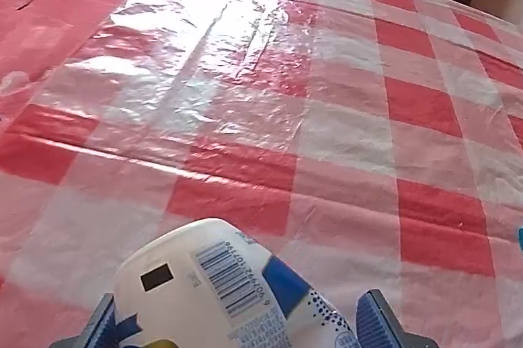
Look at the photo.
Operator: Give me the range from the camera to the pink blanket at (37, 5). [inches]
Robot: 22 in from the camera.
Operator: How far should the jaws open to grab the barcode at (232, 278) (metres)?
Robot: About 0.01 m across.
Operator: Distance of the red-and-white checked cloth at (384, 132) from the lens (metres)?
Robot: Maybe 0.25 m.
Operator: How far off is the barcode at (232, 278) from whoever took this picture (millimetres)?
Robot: Approximately 97 mm.
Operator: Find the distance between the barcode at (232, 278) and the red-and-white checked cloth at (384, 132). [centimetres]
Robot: Best guess: 19 cm.
